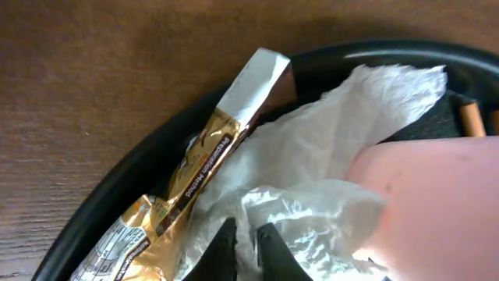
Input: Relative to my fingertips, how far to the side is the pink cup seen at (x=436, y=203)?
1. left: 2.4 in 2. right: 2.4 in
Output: 2. right: 2.4 in
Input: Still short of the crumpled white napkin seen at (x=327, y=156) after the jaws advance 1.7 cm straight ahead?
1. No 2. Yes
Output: 2. Yes
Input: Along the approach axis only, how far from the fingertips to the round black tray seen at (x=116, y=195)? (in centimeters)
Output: 0.5 cm.
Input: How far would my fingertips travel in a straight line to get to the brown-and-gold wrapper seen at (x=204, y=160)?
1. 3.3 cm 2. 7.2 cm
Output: 1. 3.3 cm
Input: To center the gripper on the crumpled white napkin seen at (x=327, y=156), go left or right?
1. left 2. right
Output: 2. right
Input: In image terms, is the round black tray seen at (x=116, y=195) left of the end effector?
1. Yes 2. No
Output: 1. Yes
